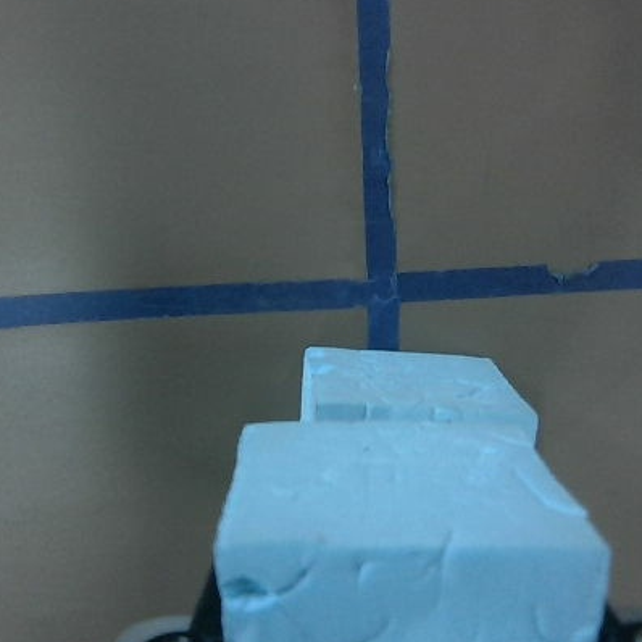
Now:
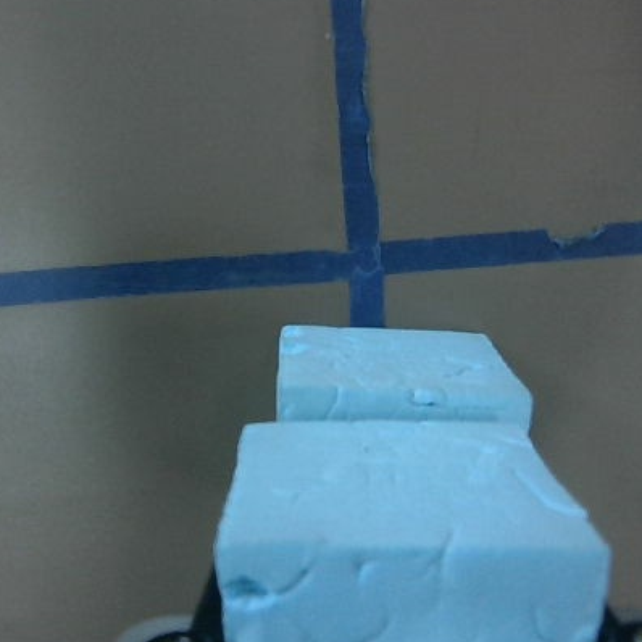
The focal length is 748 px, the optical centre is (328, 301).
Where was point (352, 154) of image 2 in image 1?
[374, 193]
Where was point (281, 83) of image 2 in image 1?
[311, 128]
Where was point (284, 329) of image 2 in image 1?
[308, 351]
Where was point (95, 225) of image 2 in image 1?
[137, 251]
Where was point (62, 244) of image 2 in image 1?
[104, 268]
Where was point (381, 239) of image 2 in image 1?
[398, 270]
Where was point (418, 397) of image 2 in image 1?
[437, 415]
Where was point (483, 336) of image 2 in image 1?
[489, 360]
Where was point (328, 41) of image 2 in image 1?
[355, 92]
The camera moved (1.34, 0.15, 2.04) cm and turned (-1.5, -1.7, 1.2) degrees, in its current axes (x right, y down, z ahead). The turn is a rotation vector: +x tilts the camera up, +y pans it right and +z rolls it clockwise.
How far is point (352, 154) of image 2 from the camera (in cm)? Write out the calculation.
Match in image 1: (374, 193)
Lens distortion: small
Corrected for the turn = (374, 193) rotated by (1.5, 1.7, -1.2) degrees = (394, 171)
Parallax in x = 394 - 352 = 42 px
Pixels from centre = 394 - 328 = 66 px
Depth = (focal length * move right - pixels from centre * move ahead) / parallax = (748 * 1.34 - 66 * 2.04) / 42 = (1002.32 - 134.64) / 42 = 867.68 / 42 = 20.7 cm
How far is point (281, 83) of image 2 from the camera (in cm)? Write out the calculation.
Match in image 1: (311, 128)
Lens distortion: small
Corrected for the turn = (311, 128) rotated by (1.5, 1.7, -1.2) degrees = (329, 107)
Parallax in x = 329 - 281 = 48 px
Pixels from centre = 329 - 328 = 1 px
Depth = (focal length * move right - pixels from centre * move ahead) / parallax = (748 * 1.34 - 1 * 2.04) / 48 = (1002.32 - 2.04) / 48 = 1000.28 / 48 = 20.8 cm
